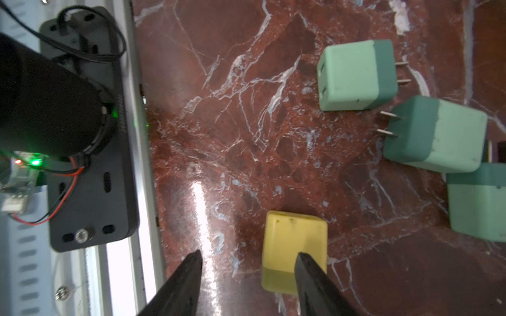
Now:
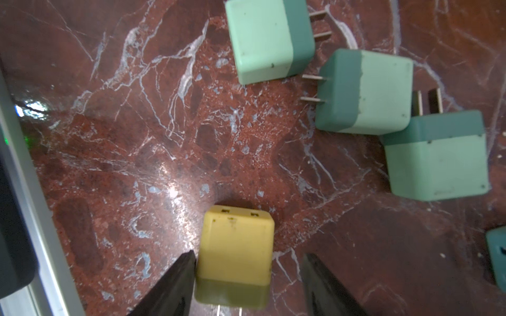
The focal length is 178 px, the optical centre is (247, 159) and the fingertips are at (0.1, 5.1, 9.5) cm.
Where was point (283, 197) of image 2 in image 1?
[345, 210]
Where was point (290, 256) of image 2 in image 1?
[345, 265]
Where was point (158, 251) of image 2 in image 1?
[231, 233]
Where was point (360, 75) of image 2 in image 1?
[436, 119]
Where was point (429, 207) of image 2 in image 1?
[488, 250]
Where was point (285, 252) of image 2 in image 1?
[340, 260]
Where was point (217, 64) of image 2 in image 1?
[303, 90]
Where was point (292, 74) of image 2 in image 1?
[367, 108]
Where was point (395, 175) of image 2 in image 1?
[457, 212]
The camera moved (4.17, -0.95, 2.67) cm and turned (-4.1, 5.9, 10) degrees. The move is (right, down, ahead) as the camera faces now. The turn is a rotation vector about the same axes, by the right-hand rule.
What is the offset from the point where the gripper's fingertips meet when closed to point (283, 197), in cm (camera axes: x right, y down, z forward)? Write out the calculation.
Same point in image 1: (345, 210)
Lens distortion: small
Without the rotation = (345, 210) rotated by (4.1, -5.9, -10) degrees = (327, 179)
Shift in x = 327 - 283 = 44 px
Pixels from centre = 327 - 247 = 80 px
Depth = (focal length * move right - pixels from centre * move ahead) / shift = (178 * 4.17 - 80 * 2.67) / 44 = (742.26 - 213.6) / 44 = 528.66 / 44 = 12.0 cm
Right of the camera ≈ 2.5 cm
Down from the camera ≈ 2.4 cm
From the fingertips = (right, down, depth) - fingertips = (2.5, 2.4, 12.0) - (0.1, 5.1, 9.5) = (2.4, -2.7, 2.5) cm
Would closing now pinch that exact spot? no
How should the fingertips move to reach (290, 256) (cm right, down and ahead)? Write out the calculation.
Same point in image 1: (345, 265)
Lens distortion: small
Without the rotation = (345, 265) rotated by (4.1, -5.9, -10) degrees = (334, 228)
Shift in x = 334 - 290 = 44 px
Pixels from centre = 334 - 247 = 87 px
Depth = (focal length * move right - pixels from centre * move ahead) / shift = (178 * 4.17 - 87 * 2.67) / 44 = (742.26 - 232.29) / 44 = 509.97 / 44 = 11.6 cm
Right of the camera ≈ 2.9 cm
Down from the camera ≈ 5.9 cm
From the fingertips = (right, down, depth) - fingertips = (2.9, 5.9, 11.6) - (0.1, 5.1, 9.5) = (2.8, 0.8, 2.1) cm
Would closing now pinch that exact spot? maybe
